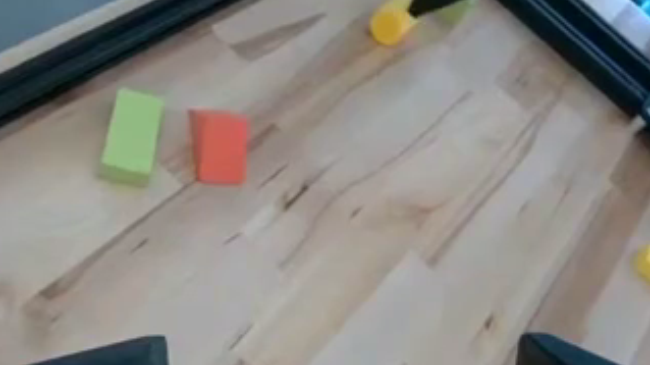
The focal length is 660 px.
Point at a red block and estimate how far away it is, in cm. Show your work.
Location: (219, 145)
Opposite edges: (215, 182), (219, 110)
Apparent size = sqrt((219 - 215)^2 + (182 - 110)^2) = 72 px
True size ≈ 4.8 cm
Depth = focal length * true size / apparent size = 660 * 4.8 / 72 = 44.0 cm
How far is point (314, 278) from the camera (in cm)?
41.7
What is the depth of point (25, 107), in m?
0.39
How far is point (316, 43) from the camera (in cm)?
52.2
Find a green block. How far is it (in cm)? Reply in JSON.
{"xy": [131, 137], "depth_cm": 40.1}
